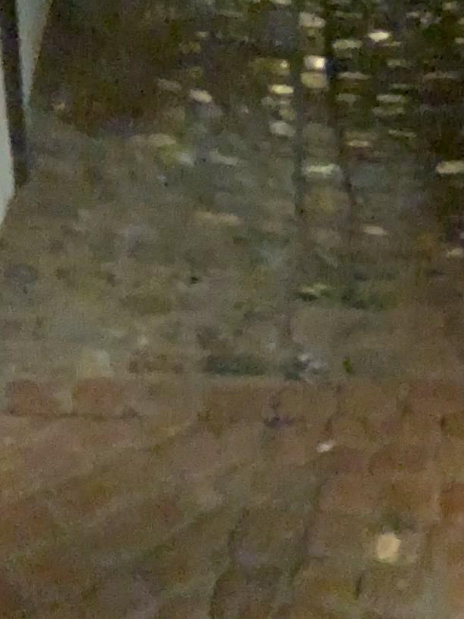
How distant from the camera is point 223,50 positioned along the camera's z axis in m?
3.48

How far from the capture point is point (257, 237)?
2.57 m

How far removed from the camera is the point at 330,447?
6.50 feet

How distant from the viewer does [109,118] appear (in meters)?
3.04

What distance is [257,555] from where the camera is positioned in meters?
1.76

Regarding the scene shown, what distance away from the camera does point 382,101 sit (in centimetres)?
320

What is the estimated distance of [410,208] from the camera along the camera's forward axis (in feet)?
8.85

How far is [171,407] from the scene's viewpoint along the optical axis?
2053 mm
